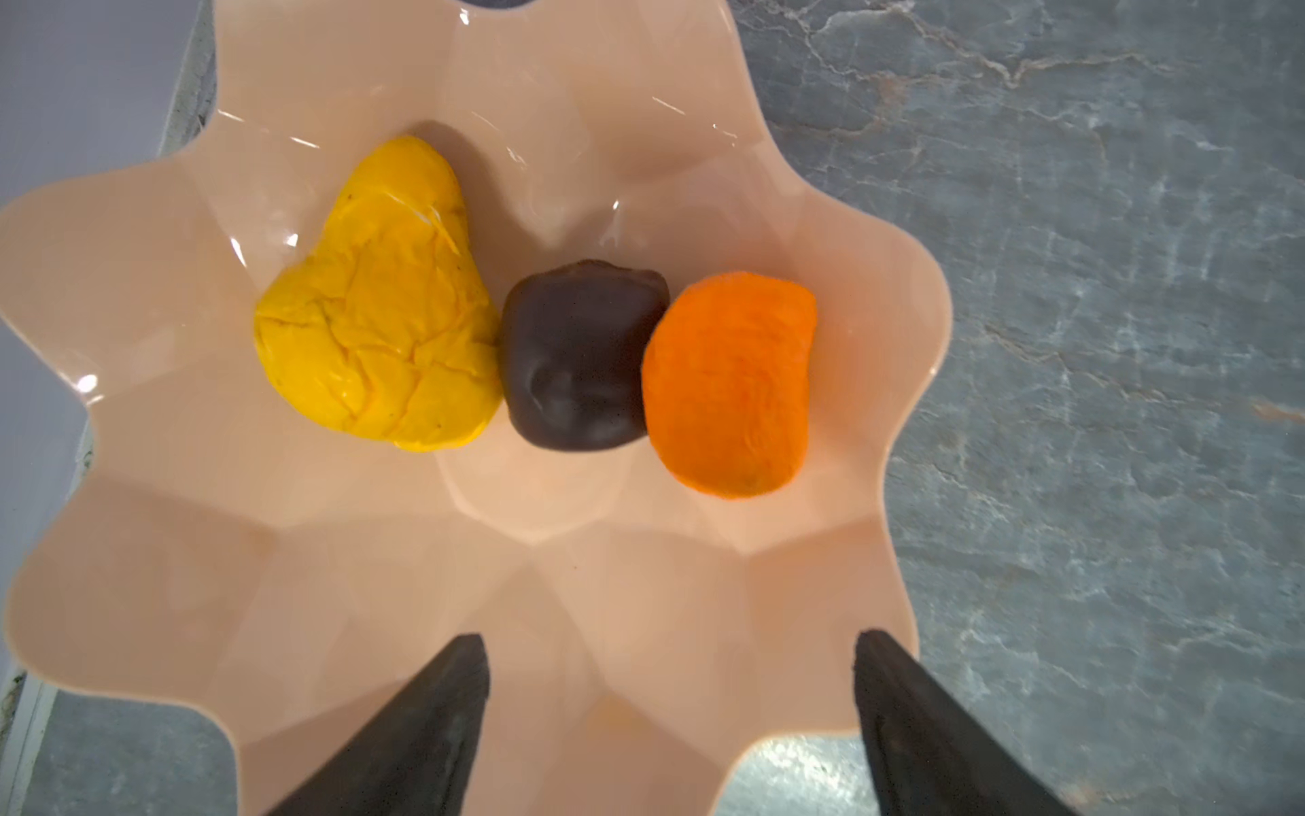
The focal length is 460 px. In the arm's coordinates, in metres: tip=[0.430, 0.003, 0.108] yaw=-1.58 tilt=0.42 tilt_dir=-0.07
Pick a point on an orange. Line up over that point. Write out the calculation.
Orange: pixel (732, 385)
Spot straight below the gripper: (650, 533)
Error right in the picture ≈ 0.019 m
Error up in the picture ≈ 0.054 m
Picture right, in the arm's axes = (cos(yaw), sin(yaw)) = (cos(-1.58), sin(-1.58)) = (-0.009, -1.000)
Picture up, in the arm's axes = (-sin(yaw), cos(yaw)) = (1.000, -0.009)
Move = error right * picture right + error up * picture up = 0.019 * (-0.009, -1.000) + 0.054 * (1.000, -0.009) = (0.054, -0.019) m
Goal = tip + move = (0.430, 0.003) + (0.054, -0.019) = (0.484, -0.016) m
Length of the move = sqrt(0.054^2 + (-0.019)^2) = 0.057 m
Lined up to begin with (within 0.02 m)? 0.057 >= 0.02, so no
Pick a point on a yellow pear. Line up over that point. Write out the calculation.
Yellow pear: pixel (383, 310)
Spot straight below the gripper: (650, 533)
Error right in the picture ≈ -0.071 m
Error up in the picture ≈ 0.072 m
Picture right, in the arm's axes = (cos(yaw), sin(yaw)) = (cos(-1.58), sin(-1.58)) = (-0.009, -1.000)
Picture up, in the arm's axes = (-sin(yaw), cos(yaw)) = (1.000, -0.009)
Move = error right * picture right + error up * picture up = -0.071 * (-0.009, -1.000) + 0.072 * (1.000, -0.009) = (0.073, 0.070) m
Goal = tip + move = (0.430, 0.003) + (0.073, 0.070) = (0.503, 0.073) m
Length of the move = sqrt(0.073^2 + 0.070^2) = 0.101 m
Lined up to begin with (within 0.02 m)? 0.101 >= 0.02, so no
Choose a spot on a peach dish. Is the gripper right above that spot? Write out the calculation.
Peach dish: pixel (636, 602)
Spot straight below the gripper: (650, 533)
Error right in the picture ≈ -0.006 m
Error up in the picture ≈ -0.022 m
Picture right, in the arm's axes = (cos(yaw), sin(yaw)) = (cos(-1.58), sin(-1.58)) = (-0.009, -1.000)
Picture up, in the arm's axes = (-sin(yaw), cos(yaw)) = (1.000, -0.009)
Move = error right * picture right + error up * picture up = -0.006 * (-0.009, -1.000) + (-0.022) * (1.000, -0.009) = (-0.022, 0.006) m
Goal = tip + move = (0.430, 0.003) + (-0.022, 0.006) = (0.408, 0.009) m
Length of the move = sqrt((-0.022)^2 + 0.006^2) = 0.023 m
Lined up (within 0.02 m)? 0.023 >= 0.02, so no
